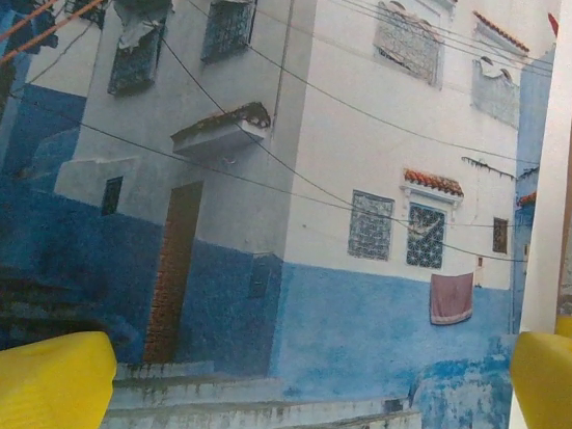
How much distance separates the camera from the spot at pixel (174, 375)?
Approximately 0.103 metres
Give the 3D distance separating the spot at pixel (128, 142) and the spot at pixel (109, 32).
Approximately 0.025 metres
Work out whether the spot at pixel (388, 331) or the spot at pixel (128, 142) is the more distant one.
The spot at pixel (388, 331)
